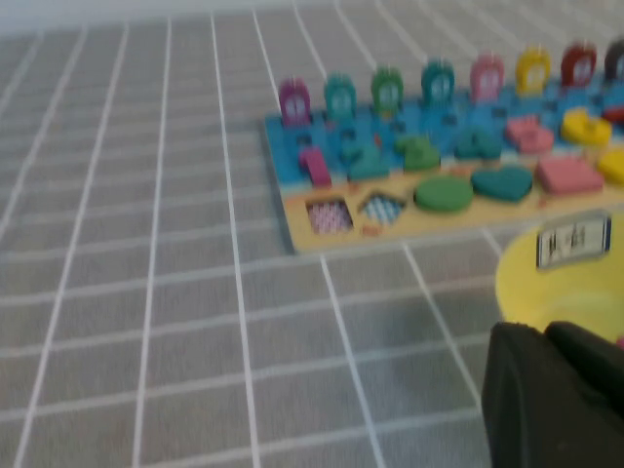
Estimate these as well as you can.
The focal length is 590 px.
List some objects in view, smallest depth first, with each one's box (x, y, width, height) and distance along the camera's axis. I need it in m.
1. wooden puzzle board: [283, 166, 341, 86]; 0.344 m
2. green oval puzzle piece: [414, 176, 59, 37]; 0.352 m
3. teal heart puzzle piece: [471, 166, 61, 36]; 0.354 m
4. pink square puzzle piece: [536, 157, 68, 38]; 0.357 m
5. teal number puzzle piece: [343, 144, 46, 36]; 0.384 m
6. green number puzzle piece: [395, 136, 45, 36]; 0.389 m
7. pink number puzzle piece: [299, 147, 33, 39]; 0.391 m
8. teal heart puzzle piece: [454, 127, 48, 33]; 0.392 m
9. pink number puzzle piece: [506, 115, 49, 39]; 0.393 m
10. yellow puzzle piece: [562, 108, 50, 38]; 0.399 m
11. purple number puzzle piece: [279, 78, 31, 48]; 0.434 m
12. teal number puzzle piece: [324, 74, 33, 47]; 0.435 m
13. teal number puzzle piece: [421, 59, 33, 47]; 0.442 m
14. pink number puzzle piece: [470, 54, 34, 48]; 0.448 m
15. yellow puzzle piece: [516, 47, 35, 49]; 0.451 m

